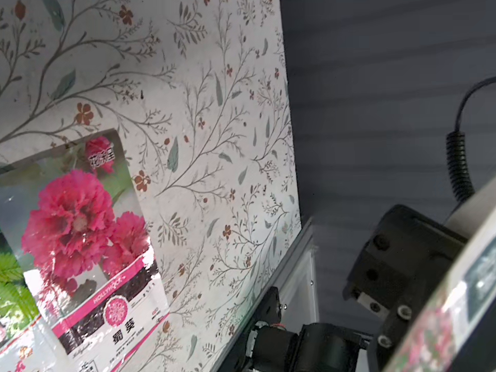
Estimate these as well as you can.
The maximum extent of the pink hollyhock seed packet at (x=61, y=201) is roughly 17.9 cm.
